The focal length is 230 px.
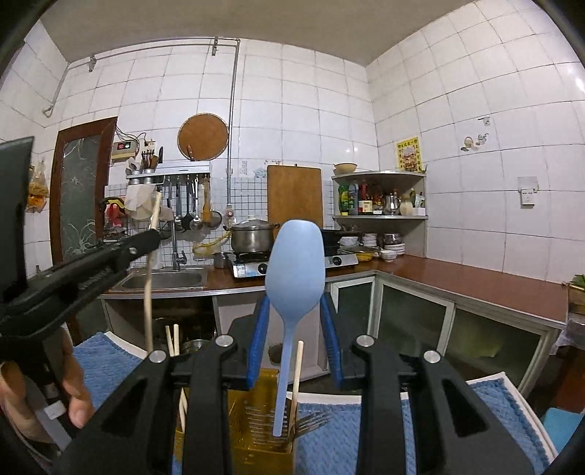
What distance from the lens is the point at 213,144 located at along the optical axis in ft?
4.55

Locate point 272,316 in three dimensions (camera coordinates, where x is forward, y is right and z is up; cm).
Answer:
(112.1, -10.9, -39.9)

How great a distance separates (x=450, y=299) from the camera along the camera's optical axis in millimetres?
769

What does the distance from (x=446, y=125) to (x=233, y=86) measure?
1.61 meters

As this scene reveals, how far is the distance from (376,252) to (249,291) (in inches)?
38.70

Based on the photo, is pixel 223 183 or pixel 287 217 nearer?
pixel 223 183

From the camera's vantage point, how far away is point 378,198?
64.59 inches

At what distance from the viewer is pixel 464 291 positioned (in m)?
0.75

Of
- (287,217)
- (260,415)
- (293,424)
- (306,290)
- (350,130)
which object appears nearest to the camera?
(306,290)

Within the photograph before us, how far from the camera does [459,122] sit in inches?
42.21

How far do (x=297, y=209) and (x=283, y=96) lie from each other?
3.100 feet

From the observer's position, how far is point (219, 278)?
1.14 metres

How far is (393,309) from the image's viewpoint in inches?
45.11

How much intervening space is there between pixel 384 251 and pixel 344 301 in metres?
0.56

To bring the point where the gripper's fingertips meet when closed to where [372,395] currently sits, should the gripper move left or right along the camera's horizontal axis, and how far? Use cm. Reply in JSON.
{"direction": "right", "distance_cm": 2.2}

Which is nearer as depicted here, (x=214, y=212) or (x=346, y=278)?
(x=346, y=278)

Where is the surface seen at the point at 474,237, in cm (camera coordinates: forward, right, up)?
(110.7, 116.4, 1.5)

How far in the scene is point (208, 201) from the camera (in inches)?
54.57

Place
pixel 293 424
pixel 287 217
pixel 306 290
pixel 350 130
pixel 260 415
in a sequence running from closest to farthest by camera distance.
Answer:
pixel 306 290 < pixel 293 424 < pixel 260 415 < pixel 287 217 < pixel 350 130

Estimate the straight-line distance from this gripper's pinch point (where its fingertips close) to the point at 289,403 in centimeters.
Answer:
16.0

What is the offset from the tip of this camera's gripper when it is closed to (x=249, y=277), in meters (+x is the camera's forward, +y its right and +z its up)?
(0.984, -0.219, -0.154)

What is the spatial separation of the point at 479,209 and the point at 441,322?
79.5cm

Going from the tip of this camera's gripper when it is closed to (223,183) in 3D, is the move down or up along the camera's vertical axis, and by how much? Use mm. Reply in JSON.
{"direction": "up", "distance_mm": 421}

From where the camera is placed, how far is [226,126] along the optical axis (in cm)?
139.9

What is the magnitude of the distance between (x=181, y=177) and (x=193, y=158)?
0.542 feet

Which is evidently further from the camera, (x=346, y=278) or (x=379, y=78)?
(x=379, y=78)

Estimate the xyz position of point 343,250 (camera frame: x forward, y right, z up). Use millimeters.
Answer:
(1407, 322, -66)
